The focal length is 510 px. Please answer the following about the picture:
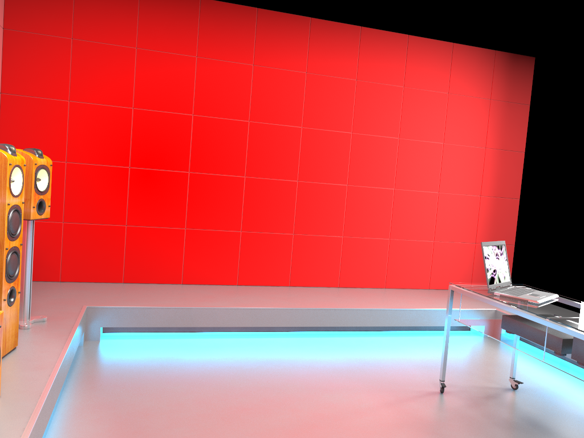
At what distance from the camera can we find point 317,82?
4694 millimetres

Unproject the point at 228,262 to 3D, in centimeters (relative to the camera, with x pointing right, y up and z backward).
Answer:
(-58, -39, -461)

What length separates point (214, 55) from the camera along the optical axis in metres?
4.42

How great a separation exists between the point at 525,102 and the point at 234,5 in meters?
3.17

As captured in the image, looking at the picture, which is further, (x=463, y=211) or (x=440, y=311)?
(x=463, y=211)

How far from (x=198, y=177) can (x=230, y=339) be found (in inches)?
57.5

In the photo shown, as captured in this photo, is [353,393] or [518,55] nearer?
[353,393]

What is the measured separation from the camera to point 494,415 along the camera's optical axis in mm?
2874

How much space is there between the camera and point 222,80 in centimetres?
445

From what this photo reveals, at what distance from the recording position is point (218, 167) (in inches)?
178

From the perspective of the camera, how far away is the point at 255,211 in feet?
15.2

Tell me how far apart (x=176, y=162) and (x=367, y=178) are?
5.96 feet

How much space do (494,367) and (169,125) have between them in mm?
3240

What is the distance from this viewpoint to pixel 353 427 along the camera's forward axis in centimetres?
259

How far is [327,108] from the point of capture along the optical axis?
4744 mm

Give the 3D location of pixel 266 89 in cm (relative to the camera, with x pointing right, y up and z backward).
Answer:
(-23, 117, -457)

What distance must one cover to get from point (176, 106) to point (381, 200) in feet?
6.99

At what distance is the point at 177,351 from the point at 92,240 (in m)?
1.38

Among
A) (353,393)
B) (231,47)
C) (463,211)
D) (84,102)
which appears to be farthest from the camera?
(463,211)

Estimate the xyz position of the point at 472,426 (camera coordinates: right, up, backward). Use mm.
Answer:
(966, -1113, -2707)

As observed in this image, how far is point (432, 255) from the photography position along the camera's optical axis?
519 centimetres

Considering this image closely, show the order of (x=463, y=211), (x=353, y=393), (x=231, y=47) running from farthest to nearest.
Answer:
(x=463, y=211) → (x=231, y=47) → (x=353, y=393)

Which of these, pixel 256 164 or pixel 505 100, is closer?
pixel 256 164
